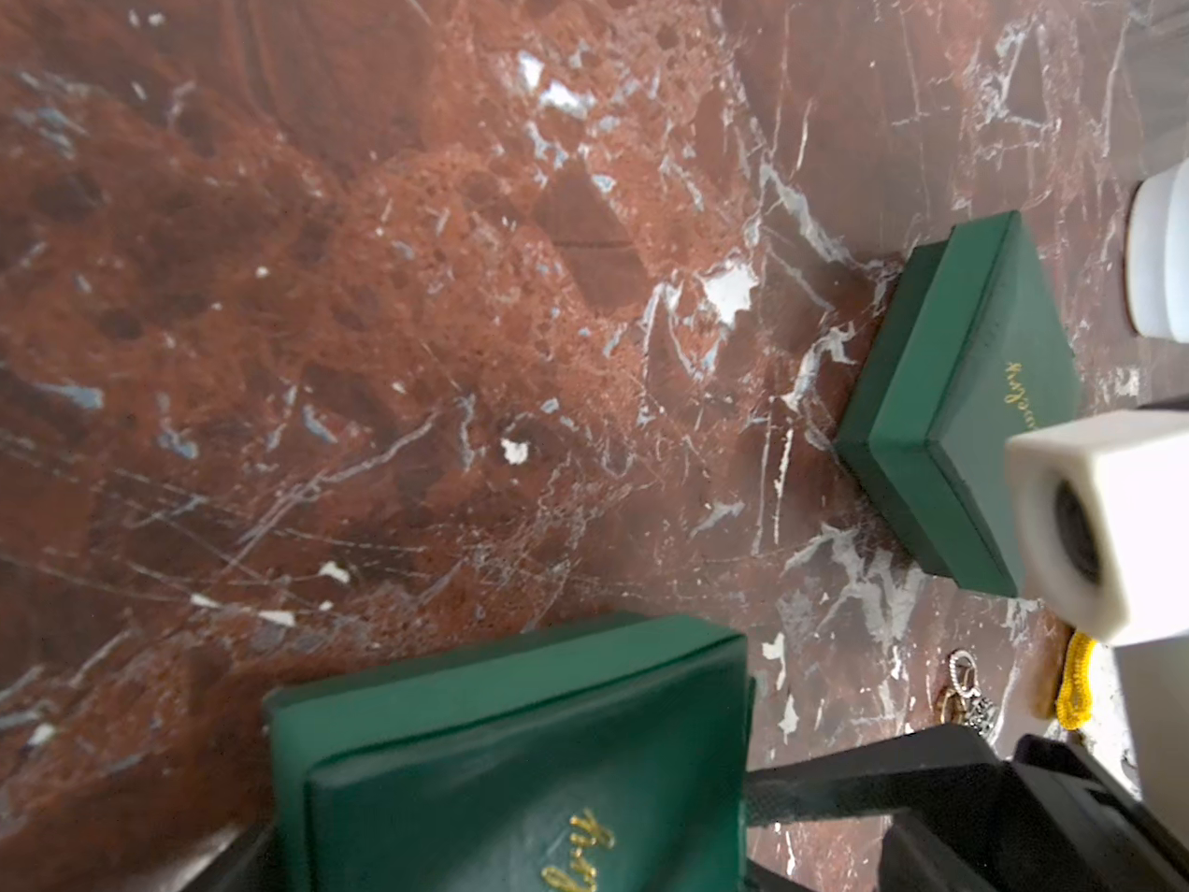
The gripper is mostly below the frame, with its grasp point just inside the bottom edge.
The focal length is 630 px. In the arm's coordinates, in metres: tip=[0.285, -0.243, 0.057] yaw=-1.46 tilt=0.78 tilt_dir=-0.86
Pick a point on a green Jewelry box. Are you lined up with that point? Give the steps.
Green Jewelry box: pixel (480, 814)
Going straight down, the gripper lands at: (561, 830)
Offset right in the picture ≈ -0.014 m
Offset up in the picture ≈ 0.008 m
Picture right, in the arm's axes = (cos(yaw), sin(yaw)) = (cos(-1.46), sin(-1.46)) = (0.111, -0.994)
Picture up, in the arm's axes = (-sin(yaw), cos(yaw)) = (0.994, 0.111)
Move = offset right × picture right + offset up × picture up = -0.014 × (0.111, -0.994) + 0.008 × (0.994, 0.111) = (0.006, 0.015) m
Target = tip + move = (0.285, -0.243) + (0.006, 0.015) = (0.291, -0.228) m
Distance to move = √(0.006² + 0.015²) = 0.016 m
Lined up (within 0.02 m)? 0.016 < 0.02, so yes
